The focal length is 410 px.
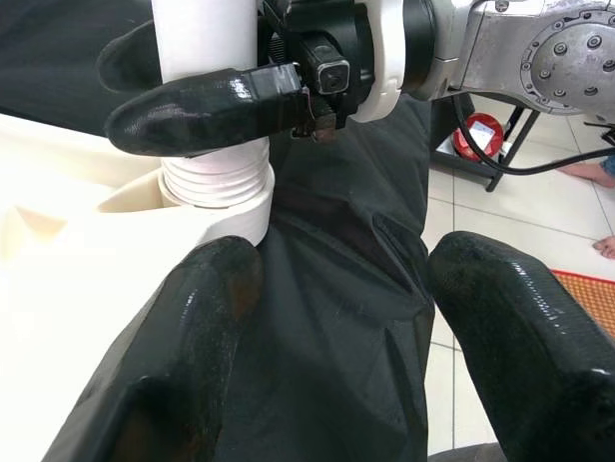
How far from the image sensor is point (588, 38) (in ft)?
0.51

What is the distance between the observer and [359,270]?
202mm

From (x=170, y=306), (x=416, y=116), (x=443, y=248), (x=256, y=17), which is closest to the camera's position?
(x=170, y=306)

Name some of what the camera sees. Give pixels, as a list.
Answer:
- orange mat [587, 292]

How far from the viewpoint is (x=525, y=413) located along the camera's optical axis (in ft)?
0.21

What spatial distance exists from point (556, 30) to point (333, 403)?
0.17 metres

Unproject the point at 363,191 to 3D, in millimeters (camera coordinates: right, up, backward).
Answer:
(32, 22, -230)

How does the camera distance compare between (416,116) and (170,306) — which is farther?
(416,116)

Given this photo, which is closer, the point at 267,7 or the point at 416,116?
the point at 267,7

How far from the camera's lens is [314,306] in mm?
183

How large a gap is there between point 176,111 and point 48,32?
25.2 cm

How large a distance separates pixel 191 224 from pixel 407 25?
11.8 cm

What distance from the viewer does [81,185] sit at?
7.55 inches

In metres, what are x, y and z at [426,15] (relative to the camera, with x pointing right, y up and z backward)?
(0.048, 0.087, -0.161)

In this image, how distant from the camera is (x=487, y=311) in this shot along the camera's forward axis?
2.91 inches

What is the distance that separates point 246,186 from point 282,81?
0.175ft

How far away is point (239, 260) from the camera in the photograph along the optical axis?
0.287 feet

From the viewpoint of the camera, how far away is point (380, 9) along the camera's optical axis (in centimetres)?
13.7
